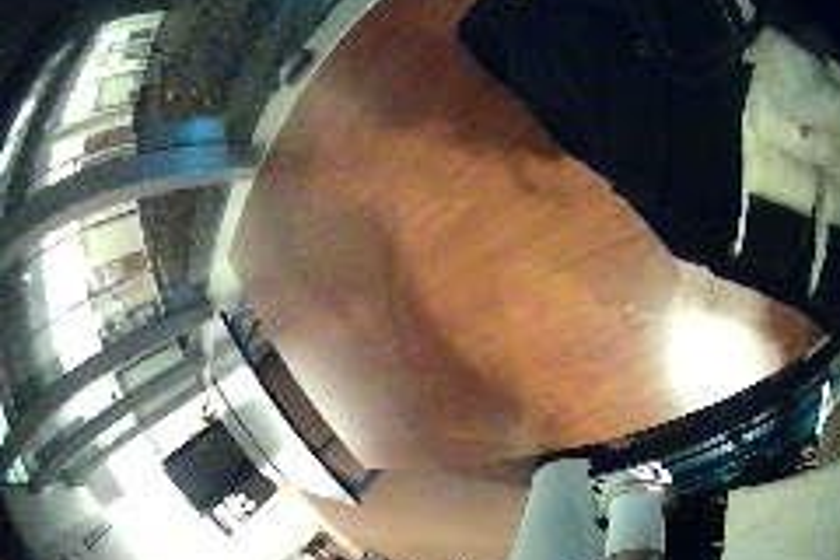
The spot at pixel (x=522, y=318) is 0.0cm above the table.
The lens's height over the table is 24.9cm.
